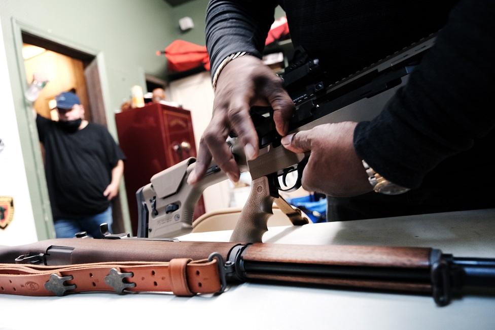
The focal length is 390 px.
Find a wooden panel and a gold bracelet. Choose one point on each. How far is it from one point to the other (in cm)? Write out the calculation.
Wooden panel: at (342, 255), depth ≈ 41.0 cm
Gold bracelet: at (224, 64), depth ≈ 63.1 cm
Gap across the image ≈ 29.5 cm
Depth gap = 63.1 - 41.0 = 22.1 cm
Distance = sqrt(gap across the image^2 + depth gap^2) = sqrt(29.5^2 + 22.1^2) = 36.9 cm
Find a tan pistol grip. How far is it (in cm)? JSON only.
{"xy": [254, 213], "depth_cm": 61.1}
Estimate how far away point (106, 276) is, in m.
0.52
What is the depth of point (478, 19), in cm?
34.8
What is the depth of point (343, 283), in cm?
41.4
